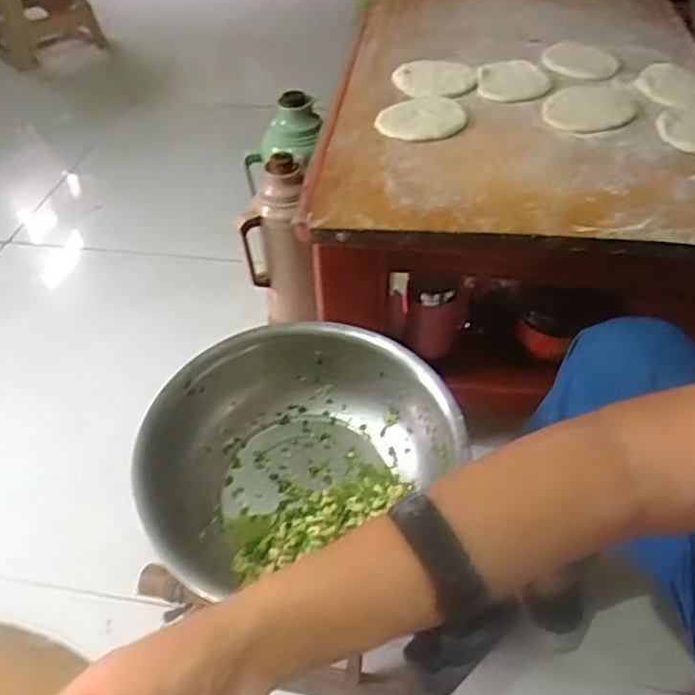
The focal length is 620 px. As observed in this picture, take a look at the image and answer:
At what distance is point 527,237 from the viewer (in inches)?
25.23

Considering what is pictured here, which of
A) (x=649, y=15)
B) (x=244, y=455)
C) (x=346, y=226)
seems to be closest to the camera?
(x=346, y=226)

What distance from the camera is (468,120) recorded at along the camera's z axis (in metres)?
0.814

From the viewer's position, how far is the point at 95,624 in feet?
2.855

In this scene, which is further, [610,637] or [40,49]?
[40,49]

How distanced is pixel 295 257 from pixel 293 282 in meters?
0.066

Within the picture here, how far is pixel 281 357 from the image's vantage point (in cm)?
74.5

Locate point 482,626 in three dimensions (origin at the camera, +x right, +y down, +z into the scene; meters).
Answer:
(0.074, 0.154, 0.336)

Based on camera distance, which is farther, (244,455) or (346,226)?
(244,455)

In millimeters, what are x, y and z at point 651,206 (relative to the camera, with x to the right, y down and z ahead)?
(319, -147, 659)

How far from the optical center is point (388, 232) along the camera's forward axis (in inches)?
26.29

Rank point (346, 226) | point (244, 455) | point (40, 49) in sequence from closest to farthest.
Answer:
point (346, 226) → point (244, 455) → point (40, 49)

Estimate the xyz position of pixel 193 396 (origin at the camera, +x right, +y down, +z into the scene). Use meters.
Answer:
(-0.178, 0.057, 0.710)

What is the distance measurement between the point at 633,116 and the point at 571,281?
262 millimetres

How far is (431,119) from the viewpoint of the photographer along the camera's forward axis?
2.594 ft

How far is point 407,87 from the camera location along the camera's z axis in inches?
33.76

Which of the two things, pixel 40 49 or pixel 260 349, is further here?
pixel 40 49

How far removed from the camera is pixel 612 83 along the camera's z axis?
860mm

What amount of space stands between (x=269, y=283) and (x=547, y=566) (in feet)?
2.985

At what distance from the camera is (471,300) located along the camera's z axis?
972 mm

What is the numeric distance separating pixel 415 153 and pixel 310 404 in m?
0.334

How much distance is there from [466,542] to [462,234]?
1.310ft

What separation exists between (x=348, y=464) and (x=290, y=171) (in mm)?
528
